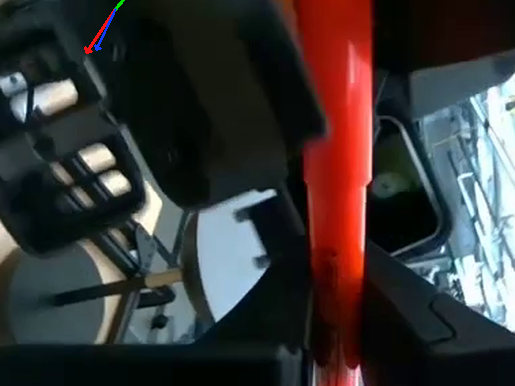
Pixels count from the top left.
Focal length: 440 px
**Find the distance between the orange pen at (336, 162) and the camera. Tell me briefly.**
0.075 m from the camera.

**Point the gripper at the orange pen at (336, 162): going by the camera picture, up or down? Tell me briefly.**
Looks like up.

